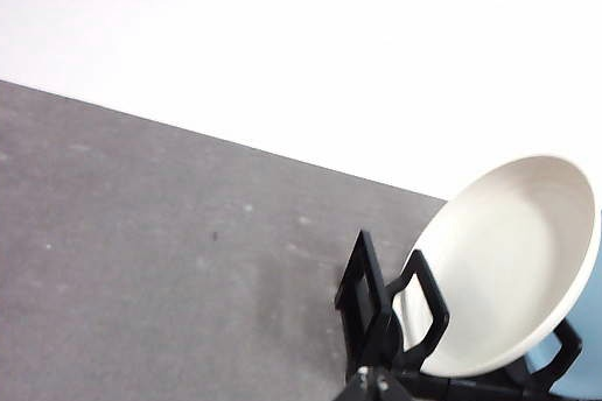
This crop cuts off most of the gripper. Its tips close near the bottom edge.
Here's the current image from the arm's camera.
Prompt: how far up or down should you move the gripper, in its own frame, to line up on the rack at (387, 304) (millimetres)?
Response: 75 millimetres down.

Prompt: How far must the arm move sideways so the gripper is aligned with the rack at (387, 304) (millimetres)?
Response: 11 millimetres right.

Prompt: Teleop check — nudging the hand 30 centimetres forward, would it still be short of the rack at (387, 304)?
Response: No.

